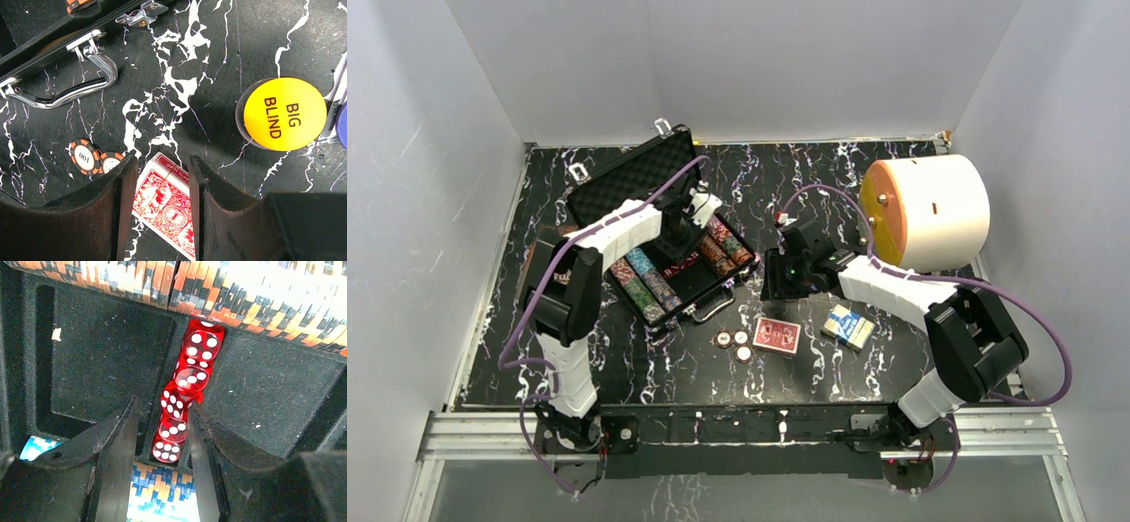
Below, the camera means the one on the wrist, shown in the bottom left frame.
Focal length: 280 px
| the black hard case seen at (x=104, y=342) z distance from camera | 16.0 cm |
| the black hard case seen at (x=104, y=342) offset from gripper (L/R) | 3.3 cm to the left |
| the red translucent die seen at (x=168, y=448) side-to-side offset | 0.4 cm to the right |
